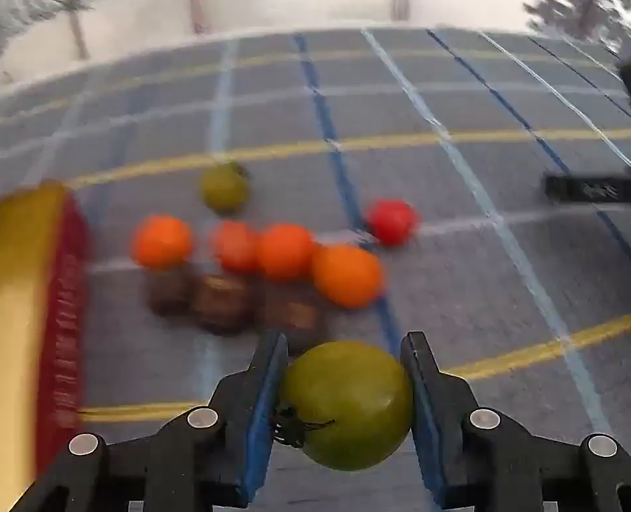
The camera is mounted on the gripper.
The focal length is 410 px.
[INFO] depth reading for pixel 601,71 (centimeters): 49.5
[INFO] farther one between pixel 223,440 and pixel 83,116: pixel 83,116
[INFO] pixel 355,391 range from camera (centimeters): 9.2
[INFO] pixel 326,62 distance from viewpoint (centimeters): 46.9
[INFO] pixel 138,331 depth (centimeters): 22.6
